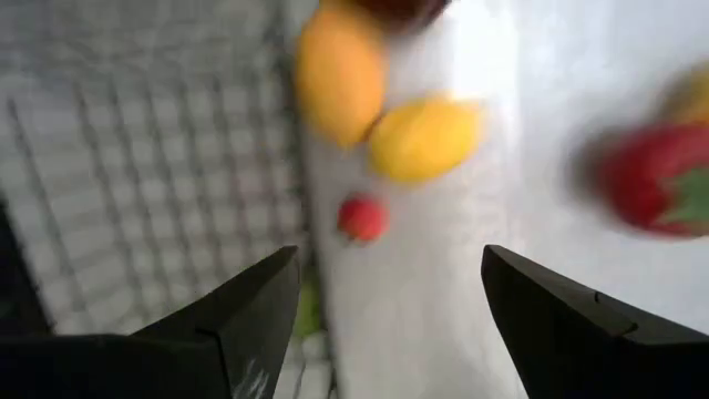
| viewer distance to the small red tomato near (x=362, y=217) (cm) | 23.2 |
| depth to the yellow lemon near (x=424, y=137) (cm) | 20.3 |
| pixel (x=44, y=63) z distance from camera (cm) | 24.7 |
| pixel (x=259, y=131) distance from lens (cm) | 25.1 |
